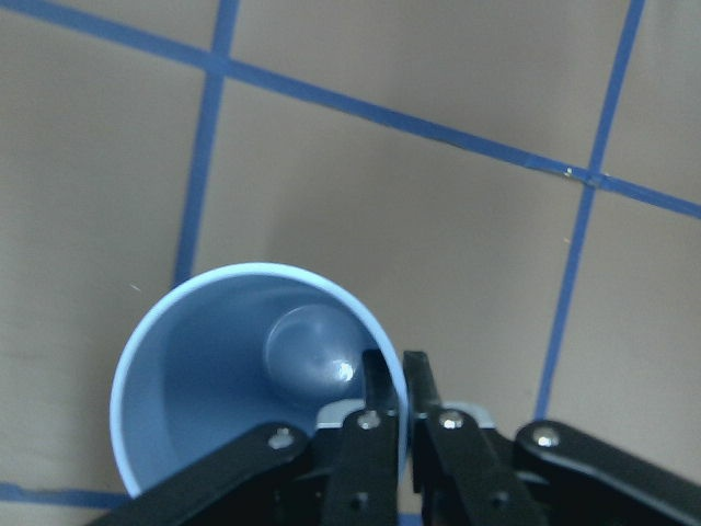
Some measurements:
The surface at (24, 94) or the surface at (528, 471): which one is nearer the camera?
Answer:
That's the surface at (528, 471).
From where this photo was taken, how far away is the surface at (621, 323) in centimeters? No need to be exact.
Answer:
35 centimeters.
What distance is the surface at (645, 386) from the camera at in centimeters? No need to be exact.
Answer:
Approximately 36 centimeters.
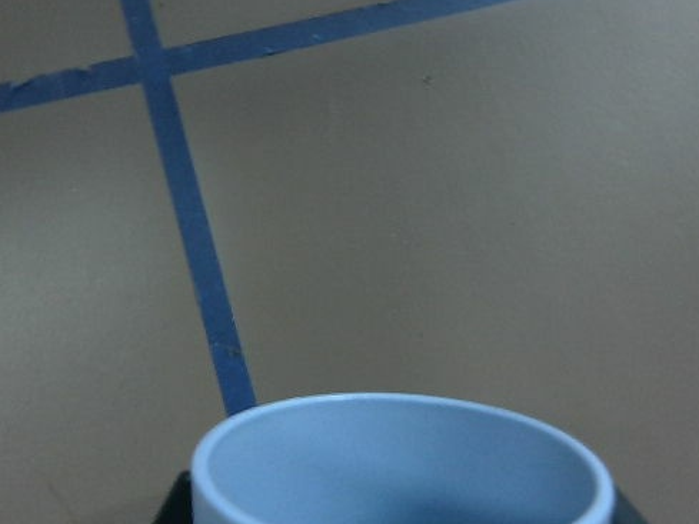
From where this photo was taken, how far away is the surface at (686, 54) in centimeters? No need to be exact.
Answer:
24 centimeters.
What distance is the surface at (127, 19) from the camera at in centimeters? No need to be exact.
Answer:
Approximately 22 centimeters.
